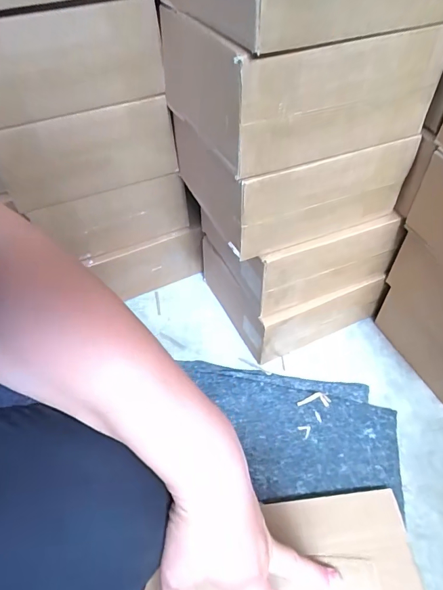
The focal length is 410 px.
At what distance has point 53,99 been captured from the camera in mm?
525

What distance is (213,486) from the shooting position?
0.259 meters

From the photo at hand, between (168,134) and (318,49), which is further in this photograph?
(168,134)

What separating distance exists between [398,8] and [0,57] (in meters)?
0.428

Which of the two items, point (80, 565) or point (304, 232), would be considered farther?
point (304, 232)

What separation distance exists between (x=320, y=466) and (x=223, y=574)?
0.395 meters

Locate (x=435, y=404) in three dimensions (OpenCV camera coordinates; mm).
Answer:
(363, 187, 703)

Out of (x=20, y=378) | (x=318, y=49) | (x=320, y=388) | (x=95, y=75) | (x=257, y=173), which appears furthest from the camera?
(x=320, y=388)

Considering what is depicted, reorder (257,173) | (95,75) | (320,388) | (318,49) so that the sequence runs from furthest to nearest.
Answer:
(320,388) > (95,75) > (257,173) > (318,49)

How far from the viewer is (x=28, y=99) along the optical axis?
517 mm

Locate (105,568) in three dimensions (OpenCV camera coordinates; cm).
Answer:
(-7.3, 17.1, 26.0)

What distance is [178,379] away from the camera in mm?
276

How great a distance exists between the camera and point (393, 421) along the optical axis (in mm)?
674

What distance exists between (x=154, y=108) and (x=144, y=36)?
9.9cm

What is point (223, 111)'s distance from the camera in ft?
1.626

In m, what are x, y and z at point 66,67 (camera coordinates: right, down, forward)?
(-0.188, -0.276, 0.503)

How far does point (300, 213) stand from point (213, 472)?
1.201 ft

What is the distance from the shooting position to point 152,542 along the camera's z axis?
267mm

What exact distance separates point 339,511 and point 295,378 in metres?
0.218

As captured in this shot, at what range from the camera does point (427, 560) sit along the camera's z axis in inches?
22.53

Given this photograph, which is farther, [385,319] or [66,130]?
[385,319]

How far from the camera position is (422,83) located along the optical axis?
1.518 feet

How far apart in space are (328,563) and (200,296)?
1.818 ft
